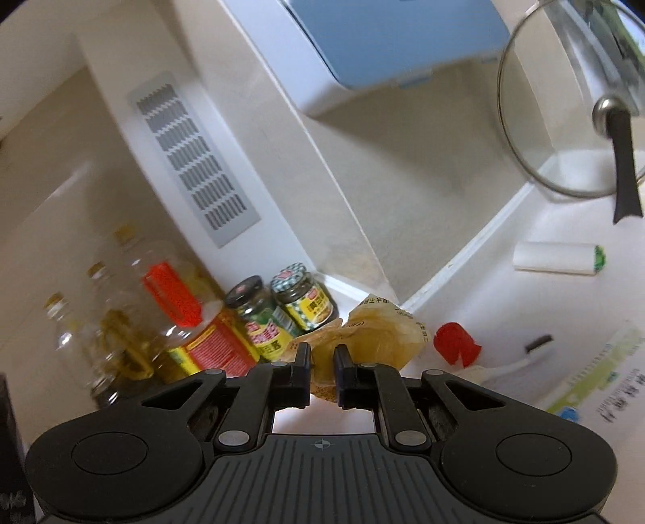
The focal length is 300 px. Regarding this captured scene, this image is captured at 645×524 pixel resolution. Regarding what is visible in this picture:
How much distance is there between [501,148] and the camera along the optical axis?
13.15 inches

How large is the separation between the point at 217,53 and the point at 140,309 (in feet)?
1.171

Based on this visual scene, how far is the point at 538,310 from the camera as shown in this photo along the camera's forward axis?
0.845 feet

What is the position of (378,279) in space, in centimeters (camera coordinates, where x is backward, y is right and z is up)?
(-30.8, 6.0, 0.0)

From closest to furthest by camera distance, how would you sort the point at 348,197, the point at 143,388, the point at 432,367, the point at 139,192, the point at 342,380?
the point at 342,380 < the point at 348,197 < the point at 432,367 < the point at 143,388 < the point at 139,192

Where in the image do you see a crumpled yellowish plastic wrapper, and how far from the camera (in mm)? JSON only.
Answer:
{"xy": [379, 335], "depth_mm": 144}

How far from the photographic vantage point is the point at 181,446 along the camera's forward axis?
50mm

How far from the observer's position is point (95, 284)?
1.258 ft

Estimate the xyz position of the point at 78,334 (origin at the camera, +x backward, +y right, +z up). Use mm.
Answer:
(-285, -307, -70)

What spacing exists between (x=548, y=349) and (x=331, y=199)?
0.793ft

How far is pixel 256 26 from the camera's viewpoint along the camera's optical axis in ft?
0.559

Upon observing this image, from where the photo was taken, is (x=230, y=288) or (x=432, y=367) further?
(x=230, y=288)

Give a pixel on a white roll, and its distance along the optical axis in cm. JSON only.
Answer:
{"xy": [556, 258], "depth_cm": 26.8}

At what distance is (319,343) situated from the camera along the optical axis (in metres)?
0.138

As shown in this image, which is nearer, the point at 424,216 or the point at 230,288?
the point at 424,216

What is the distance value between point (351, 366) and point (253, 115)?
1.001 ft

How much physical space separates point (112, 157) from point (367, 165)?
40.0 cm

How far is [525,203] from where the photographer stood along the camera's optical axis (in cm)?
35.4

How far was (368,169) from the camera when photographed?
260 millimetres
